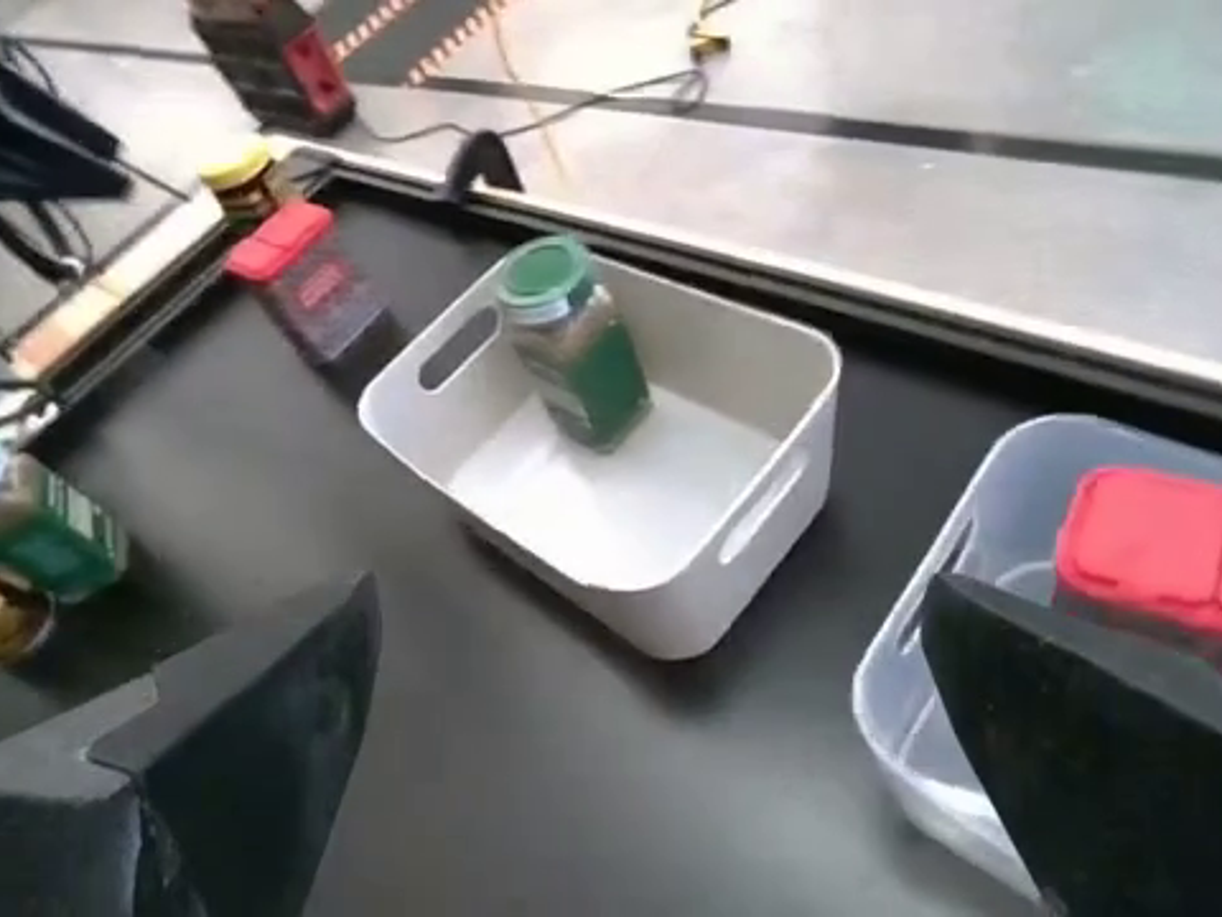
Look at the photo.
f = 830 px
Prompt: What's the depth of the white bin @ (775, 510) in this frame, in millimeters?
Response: ~333 mm

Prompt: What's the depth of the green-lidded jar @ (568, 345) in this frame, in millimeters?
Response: ~376 mm

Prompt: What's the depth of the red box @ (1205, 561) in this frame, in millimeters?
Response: ~235 mm

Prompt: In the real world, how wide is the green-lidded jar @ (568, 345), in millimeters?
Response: ~51 mm

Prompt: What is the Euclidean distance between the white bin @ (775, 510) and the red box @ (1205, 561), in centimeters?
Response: ~14.1 cm

